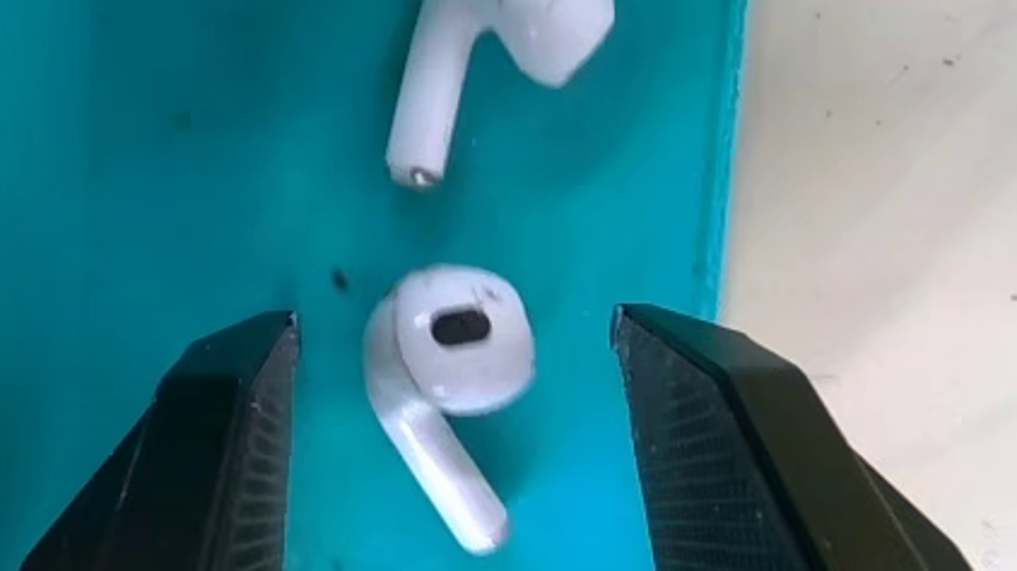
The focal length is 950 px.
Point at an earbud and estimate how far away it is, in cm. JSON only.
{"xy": [447, 340], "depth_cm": 11.2}
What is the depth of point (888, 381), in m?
0.14
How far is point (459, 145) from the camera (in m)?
0.12
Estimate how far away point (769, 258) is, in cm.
13.1
